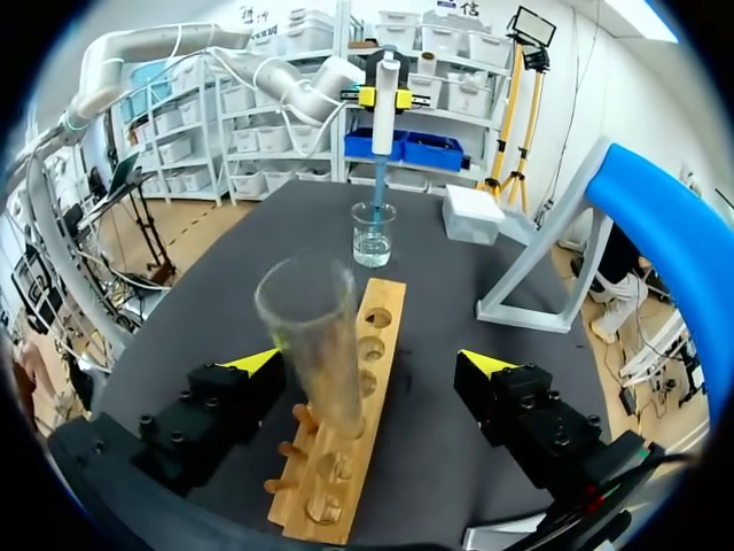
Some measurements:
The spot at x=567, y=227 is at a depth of 0.19 m.
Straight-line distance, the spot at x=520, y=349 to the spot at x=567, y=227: 0.16 m.
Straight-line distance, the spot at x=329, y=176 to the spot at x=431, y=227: 1.63 m.
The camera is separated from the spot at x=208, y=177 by 2.30 m.
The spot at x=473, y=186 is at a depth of 1.98 m.
